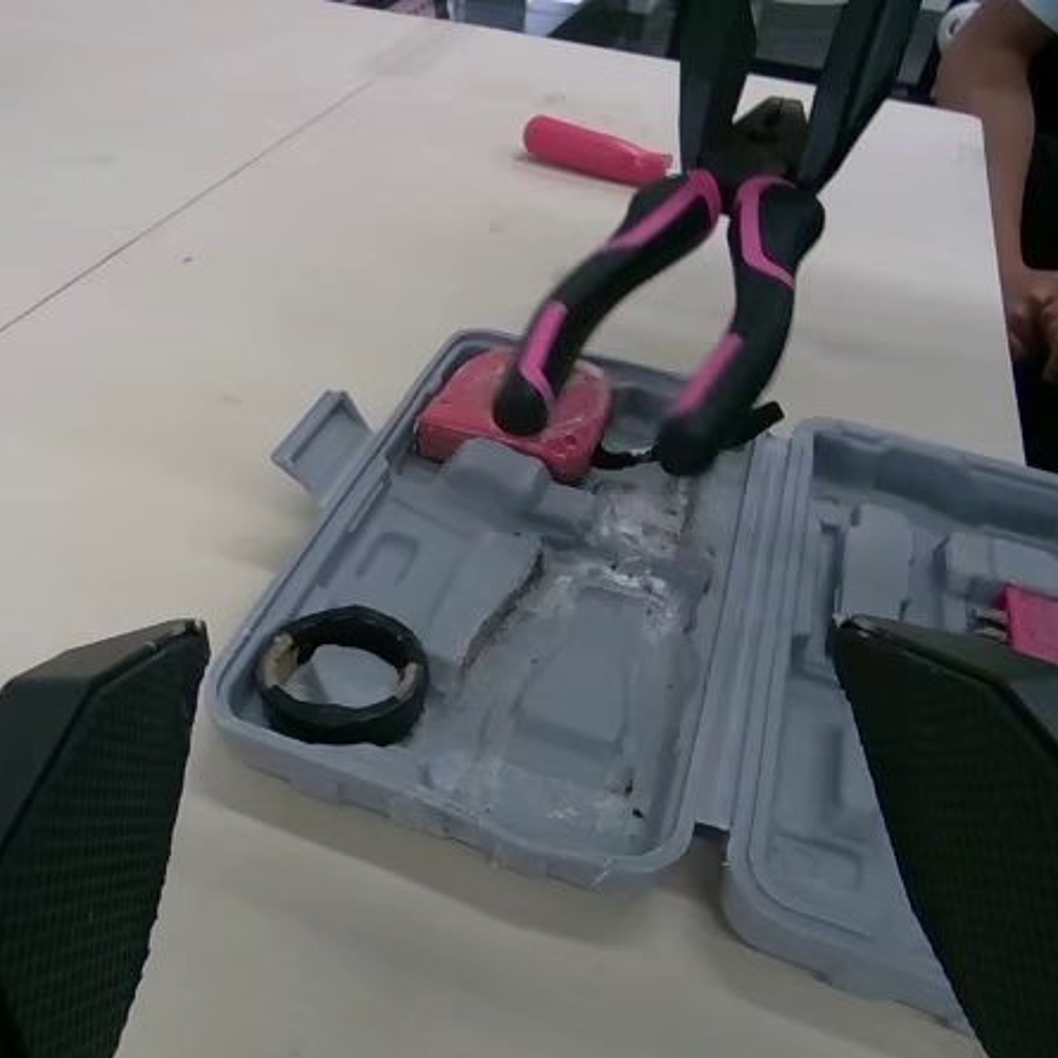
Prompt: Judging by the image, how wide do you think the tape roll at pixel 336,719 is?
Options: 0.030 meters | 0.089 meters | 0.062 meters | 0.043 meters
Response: 0.043 meters

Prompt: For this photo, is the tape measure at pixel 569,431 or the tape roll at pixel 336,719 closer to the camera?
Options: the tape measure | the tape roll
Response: the tape roll

